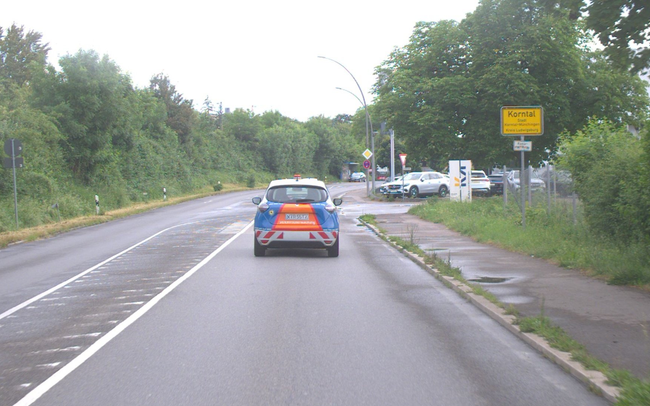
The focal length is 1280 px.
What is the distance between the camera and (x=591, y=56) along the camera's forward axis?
54.9m

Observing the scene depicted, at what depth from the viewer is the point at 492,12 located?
54.0 metres

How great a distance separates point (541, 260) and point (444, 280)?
12.7 ft

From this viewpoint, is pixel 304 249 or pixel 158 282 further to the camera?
pixel 304 249

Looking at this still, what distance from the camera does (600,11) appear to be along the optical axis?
1593 cm

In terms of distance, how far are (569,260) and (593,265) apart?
1.59m

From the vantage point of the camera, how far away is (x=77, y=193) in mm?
61138

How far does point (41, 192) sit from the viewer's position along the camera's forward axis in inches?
2170

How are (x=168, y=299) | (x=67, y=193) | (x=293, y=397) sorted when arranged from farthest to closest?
(x=67, y=193)
(x=168, y=299)
(x=293, y=397)

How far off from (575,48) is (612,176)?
30.6 m

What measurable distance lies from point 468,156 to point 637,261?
128 ft

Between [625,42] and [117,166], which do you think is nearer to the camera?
[625,42]

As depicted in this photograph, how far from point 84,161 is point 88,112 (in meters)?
2.71

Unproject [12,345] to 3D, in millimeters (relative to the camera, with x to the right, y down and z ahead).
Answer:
(-2976, 1344, 12175)

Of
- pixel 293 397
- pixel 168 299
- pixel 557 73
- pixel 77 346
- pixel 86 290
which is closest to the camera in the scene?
pixel 293 397

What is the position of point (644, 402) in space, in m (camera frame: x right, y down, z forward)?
(2.07, 1.28, 8.27)

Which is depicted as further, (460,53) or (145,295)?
(460,53)

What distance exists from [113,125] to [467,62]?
23.2 m

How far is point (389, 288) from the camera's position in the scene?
1827 cm

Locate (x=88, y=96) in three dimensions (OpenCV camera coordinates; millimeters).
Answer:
(-12754, -5745, 68991)

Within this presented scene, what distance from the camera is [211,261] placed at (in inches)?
945

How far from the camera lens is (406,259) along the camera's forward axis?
25.2 metres

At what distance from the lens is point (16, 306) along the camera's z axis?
1599 centimetres
